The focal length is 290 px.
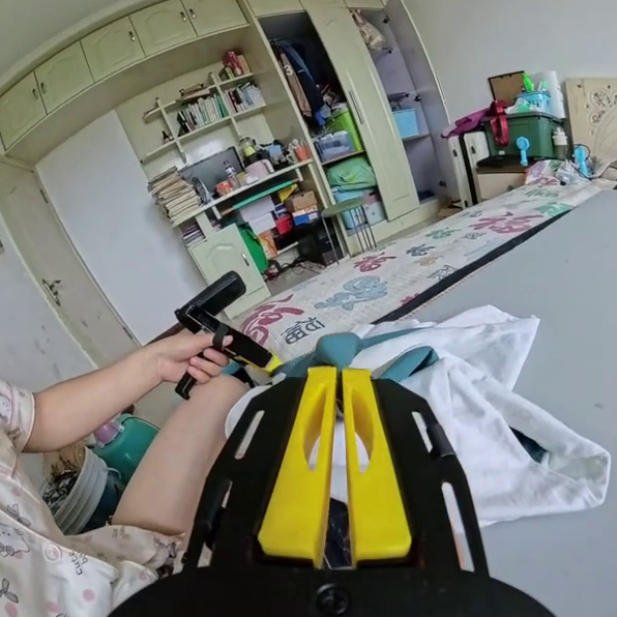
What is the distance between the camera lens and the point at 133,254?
3291 mm

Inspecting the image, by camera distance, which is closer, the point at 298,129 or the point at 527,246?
the point at 527,246

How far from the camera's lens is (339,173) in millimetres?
3263

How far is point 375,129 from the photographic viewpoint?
119.90 inches

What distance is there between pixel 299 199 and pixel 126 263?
220.1 cm

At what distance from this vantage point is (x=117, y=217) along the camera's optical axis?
10.250 feet

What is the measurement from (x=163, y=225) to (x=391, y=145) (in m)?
2.817

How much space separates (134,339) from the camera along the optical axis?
11.531 feet

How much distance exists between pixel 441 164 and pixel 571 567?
4.189m

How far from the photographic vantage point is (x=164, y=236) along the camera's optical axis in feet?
11.034

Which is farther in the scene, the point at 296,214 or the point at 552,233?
the point at 296,214

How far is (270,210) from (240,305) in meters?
1.186

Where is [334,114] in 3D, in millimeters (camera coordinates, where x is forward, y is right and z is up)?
(3038, 243, 2248)

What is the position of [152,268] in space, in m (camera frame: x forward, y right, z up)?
(3.419, -1.929, 0.563)

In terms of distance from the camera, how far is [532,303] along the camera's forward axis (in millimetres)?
490

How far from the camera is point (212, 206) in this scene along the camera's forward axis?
9.511 feet

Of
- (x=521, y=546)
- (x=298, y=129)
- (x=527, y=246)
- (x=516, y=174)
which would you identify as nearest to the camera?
(x=521, y=546)

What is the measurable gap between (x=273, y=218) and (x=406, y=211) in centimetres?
161.9

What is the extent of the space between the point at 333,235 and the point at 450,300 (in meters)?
2.774

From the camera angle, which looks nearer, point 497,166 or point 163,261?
point 497,166

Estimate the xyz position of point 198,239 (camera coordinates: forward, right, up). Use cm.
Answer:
(304.1, -117.3, 76.5)

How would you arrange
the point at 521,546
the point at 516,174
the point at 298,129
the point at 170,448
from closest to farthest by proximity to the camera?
the point at 521,546
the point at 170,448
the point at 516,174
the point at 298,129

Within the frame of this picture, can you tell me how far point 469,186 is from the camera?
8.629 feet
